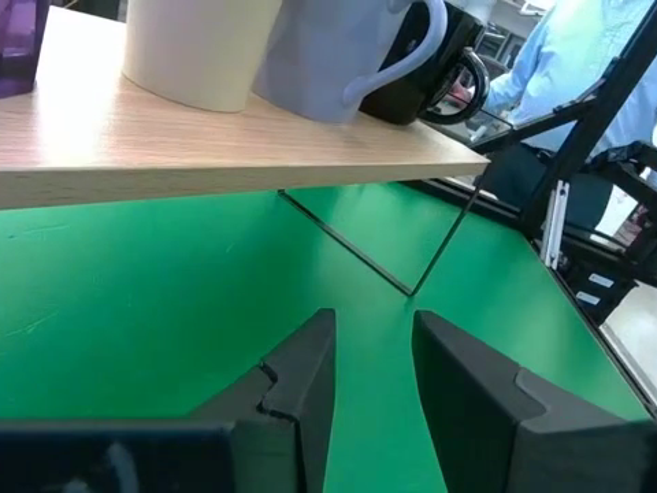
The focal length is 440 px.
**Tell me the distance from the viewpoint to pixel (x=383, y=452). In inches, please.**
12.3 in

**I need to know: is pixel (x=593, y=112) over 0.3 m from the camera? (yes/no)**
Yes

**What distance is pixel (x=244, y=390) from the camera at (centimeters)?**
6.5 cm

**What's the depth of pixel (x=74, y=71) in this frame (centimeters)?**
19.1 cm

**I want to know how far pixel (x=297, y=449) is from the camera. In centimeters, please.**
5.1 cm

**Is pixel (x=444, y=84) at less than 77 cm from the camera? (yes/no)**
Yes

